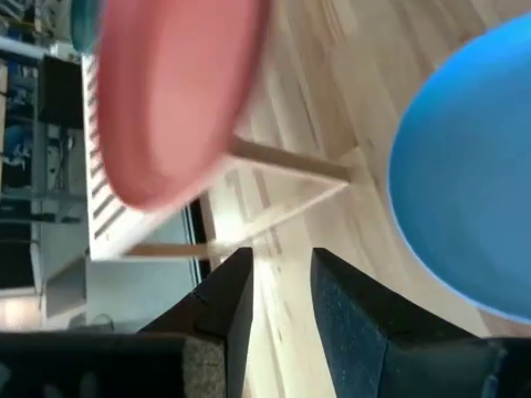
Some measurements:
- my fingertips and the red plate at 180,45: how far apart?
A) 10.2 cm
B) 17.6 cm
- B
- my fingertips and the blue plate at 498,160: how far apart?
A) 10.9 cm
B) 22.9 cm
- B
